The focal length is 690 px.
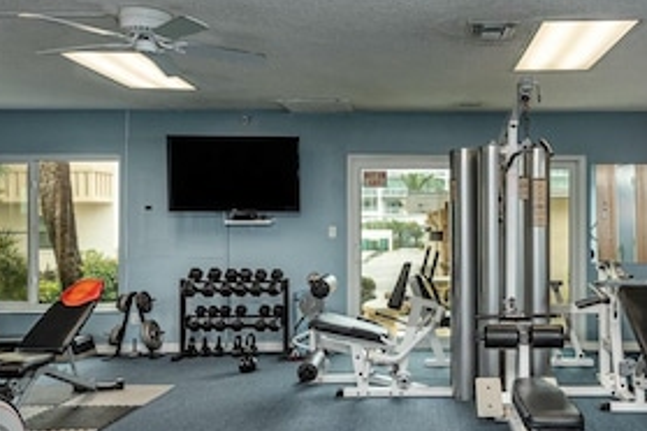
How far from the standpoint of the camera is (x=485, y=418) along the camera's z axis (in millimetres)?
4368

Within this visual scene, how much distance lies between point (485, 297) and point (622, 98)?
2525mm

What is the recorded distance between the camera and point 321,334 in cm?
555

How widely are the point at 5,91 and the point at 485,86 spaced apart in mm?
4114

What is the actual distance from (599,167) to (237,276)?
3.77 meters

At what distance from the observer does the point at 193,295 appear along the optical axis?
7129 millimetres

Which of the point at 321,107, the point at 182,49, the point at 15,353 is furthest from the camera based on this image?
the point at 321,107

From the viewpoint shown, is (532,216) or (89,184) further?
(89,184)

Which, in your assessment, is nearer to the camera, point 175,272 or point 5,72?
point 5,72

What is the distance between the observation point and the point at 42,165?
7.51 m

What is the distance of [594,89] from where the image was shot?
5.60 m

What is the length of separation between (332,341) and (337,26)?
253 cm

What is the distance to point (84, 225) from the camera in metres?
7.56

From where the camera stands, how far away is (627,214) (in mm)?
6677

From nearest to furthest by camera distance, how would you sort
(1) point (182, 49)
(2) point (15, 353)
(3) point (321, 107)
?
(1) point (182, 49) → (2) point (15, 353) → (3) point (321, 107)

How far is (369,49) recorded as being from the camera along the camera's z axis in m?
4.63

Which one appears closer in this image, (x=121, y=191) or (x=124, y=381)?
(x=124, y=381)

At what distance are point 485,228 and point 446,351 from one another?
88.2 inches

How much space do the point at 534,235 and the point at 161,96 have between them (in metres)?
3.70

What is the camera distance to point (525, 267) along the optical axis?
447 centimetres

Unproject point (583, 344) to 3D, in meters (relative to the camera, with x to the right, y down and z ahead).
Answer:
(2.55, 1.26, 6.47)

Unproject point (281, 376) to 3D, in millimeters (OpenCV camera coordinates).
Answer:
(-320, 1366, 5969)

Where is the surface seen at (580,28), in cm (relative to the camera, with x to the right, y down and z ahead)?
(155, -112, 401)
